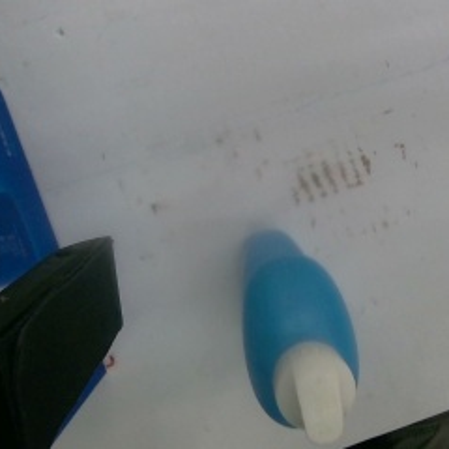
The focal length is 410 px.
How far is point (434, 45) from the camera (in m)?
0.34
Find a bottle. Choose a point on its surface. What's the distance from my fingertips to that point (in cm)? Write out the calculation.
Where the fingertips would meet: at (298, 251), depth ≈ 11.4 cm
Bottle: at (300, 347), depth ≈ 16.9 cm
Forward = object depth - fingertip depth = 16.9 - 11.4 = 5.5 cm
Right of the fingertips ≈ 0.5 cm
Down from the fingertips ≈ 4.3 cm
Straight-line distance = √(forward² + right² + down²) = √(5.5² + 0.5² + 4.3²) = 7.0 cm
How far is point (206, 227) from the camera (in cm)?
33.8
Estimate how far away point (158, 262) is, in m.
0.34
